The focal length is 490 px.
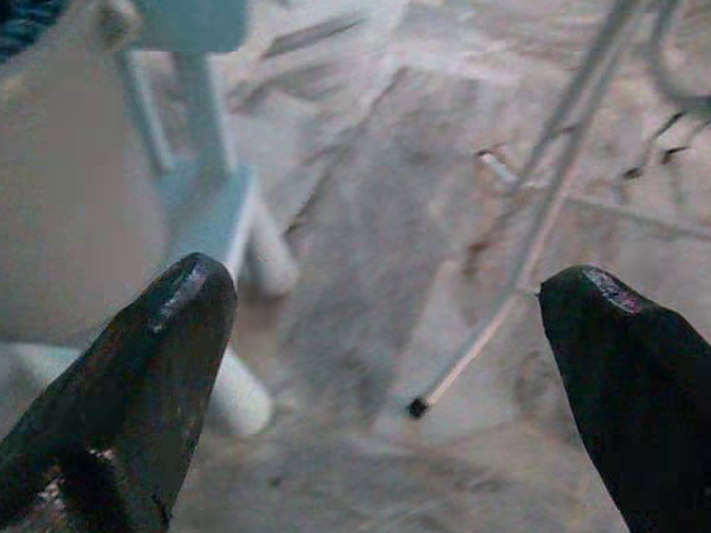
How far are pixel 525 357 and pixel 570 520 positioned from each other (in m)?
0.238

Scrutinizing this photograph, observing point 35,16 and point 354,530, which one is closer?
point 35,16

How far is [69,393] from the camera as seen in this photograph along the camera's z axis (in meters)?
0.061

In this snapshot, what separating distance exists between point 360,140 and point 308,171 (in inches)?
5.67

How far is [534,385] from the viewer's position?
777 mm

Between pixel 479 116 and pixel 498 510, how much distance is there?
821mm

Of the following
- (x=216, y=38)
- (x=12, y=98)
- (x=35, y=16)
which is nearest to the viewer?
(x=12, y=98)

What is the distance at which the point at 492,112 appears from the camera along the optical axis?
1123 mm

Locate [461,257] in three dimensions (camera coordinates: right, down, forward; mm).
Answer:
(200, -17, 908)

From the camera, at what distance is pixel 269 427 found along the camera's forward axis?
29.39 inches

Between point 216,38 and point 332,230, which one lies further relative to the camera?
point 332,230

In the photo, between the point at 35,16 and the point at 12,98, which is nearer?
the point at 12,98

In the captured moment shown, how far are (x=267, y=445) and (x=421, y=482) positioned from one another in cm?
23.4

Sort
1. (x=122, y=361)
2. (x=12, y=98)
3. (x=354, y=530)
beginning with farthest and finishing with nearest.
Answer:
(x=354, y=530) → (x=12, y=98) → (x=122, y=361)

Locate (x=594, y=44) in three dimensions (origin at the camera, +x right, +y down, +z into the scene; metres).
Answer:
(0.230, -0.213, 0.459)

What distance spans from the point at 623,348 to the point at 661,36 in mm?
593

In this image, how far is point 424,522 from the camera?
669 millimetres

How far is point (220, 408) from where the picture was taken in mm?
660

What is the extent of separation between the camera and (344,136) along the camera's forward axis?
108.1 centimetres

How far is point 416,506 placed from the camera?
681mm

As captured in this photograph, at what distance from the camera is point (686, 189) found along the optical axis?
986 millimetres

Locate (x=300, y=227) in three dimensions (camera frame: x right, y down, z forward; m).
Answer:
(-0.107, -0.076, 0.946)

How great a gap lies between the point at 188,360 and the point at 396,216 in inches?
35.17
